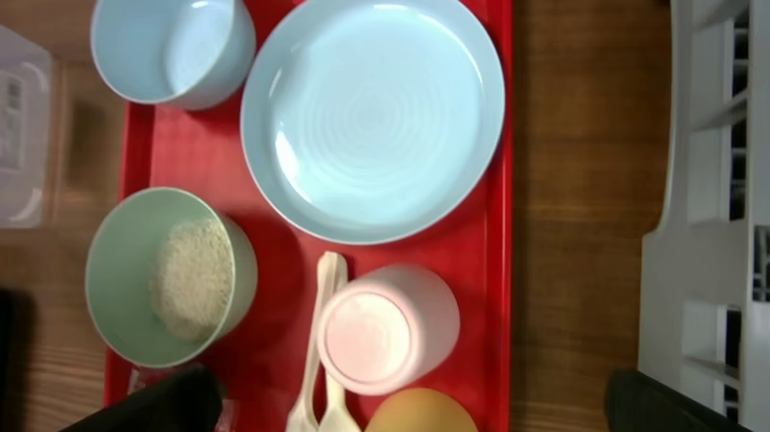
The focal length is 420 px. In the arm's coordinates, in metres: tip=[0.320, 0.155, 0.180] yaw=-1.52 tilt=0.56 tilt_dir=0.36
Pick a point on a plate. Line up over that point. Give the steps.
Plate: at (373, 97)
Where the gripper would land: (466, 312)
Gap right in the image: about -0.064 m
Gap up in the image: about 0.151 m
Image right, in the arm's axes = (cos(yaw), sin(yaw)) = (cos(-1.52), sin(-1.52)) = (0.051, -0.999)
Image up, in the arm's axes = (-sin(yaw), cos(yaw)) = (0.999, 0.051)
Move = gap right * image right + gap up * image up = -0.064 * (0.051, -0.999) + 0.151 * (0.999, 0.051) = (0.148, 0.072) m
Target = tip + move = (0.320, 0.155) + (0.148, 0.072) = (0.468, 0.227) m
Length of the move = sqrt(0.148^2 + 0.072^2) = 0.165 m
Lined up before the move (within 0.02 m)? 0.165 >= 0.02, so no
